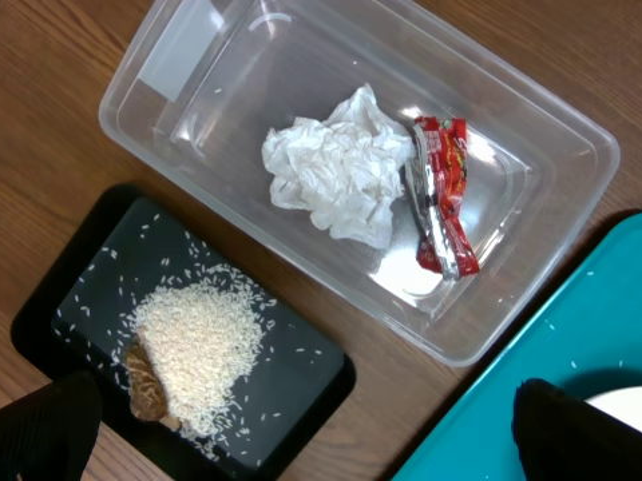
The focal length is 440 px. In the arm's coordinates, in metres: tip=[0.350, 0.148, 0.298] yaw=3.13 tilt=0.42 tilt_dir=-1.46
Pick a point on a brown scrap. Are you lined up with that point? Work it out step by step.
Brown scrap: at (145, 381)
Going straight down, the gripper lands at: (325, 278)
Error right in the picture ≈ -0.167 m
Error up in the picture ≈ -0.108 m
Picture right, in the arm's axes = (cos(yaw), sin(yaw)) = (cos(3.13), sin(3.13)) = (-1.000, 0.012)
Picture up, in the arm's axes = (-sin(yaw), cos(yaw)) = (-0.012, -1.000)
Move = error right × picture right + error up × picture up = -0.167 × (-1.000, 0.012) + (-0.108) × (-0.012, -1.000) = (0.168, 0.106) m
New position = tip + move = (0.350, 0.148) + (0.168, 0.106) = (0.518, 0.254) m
Distance to move = √(0.168² + 0.106²) = 0.199 m
Lined up (within 0.02 m)? 0.199 ≥ 0.02, so no
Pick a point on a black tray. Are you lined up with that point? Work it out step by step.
Black tray: at (67, 294)
Going straight down, the gripper lands at: (325, 278)
Error right in the picture ≈ -0.252 m
Error up in the picture ≈ -0.032 m
Picture right, in the arm's axes = (cos(yaw), sin(yaw)) = (cos(3.13), sin(3.13)) = (-1.000, 0.012)
Picture up, in the arm's axes = (-sin(yaw), cos(yaw)) = (-0.012, -1.000)
Move = error right × picture right + error up × picture up = -0.252 × (-1.000, 0.012) + (-0.032) × (-0.012, -1.000) = (0.252, 0.029) m
New position = tip + move = (0.350, 0.148) + (0.252, 0.029) = (0.602, 0.177) m
Distance to move = √(0.252² + 0.029²) = 0.254 m
Lined up (within 0.02 m)? 0.254 ≥ 0.02, so no
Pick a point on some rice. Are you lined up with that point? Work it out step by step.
Rice: at (194, 349)
Going straight down, the gripper lands at: (325, 278)
Error right in the picture ≈ -0.124 m
Error up in the picture ≈ -0.080 m
Picture right, in the arm's axes = (cos(yaw), sin(yaw)) = (cos(3.13), sin(3.13)) = (-1.000, 0.012)
Picture up, in the arm's axes = (-sin(yaw), cos(yaw)) = (-0.012, -1.000)
Move = error right × picture right + error up × picture up = -0.124 × (-1.000, 0.012) + (-0.080) × (-0.012, -1.000) = (0.125, 0.079) m
New position = tip + move = (0.350, 0.148) + (0.125, 0.079) = (0.475, 0.227) m
Distance to move = √(0.125² + 0.079²) = 0.148 m
Lined up (within 0.02 m)? 0.148 ≥ 0.02, so no
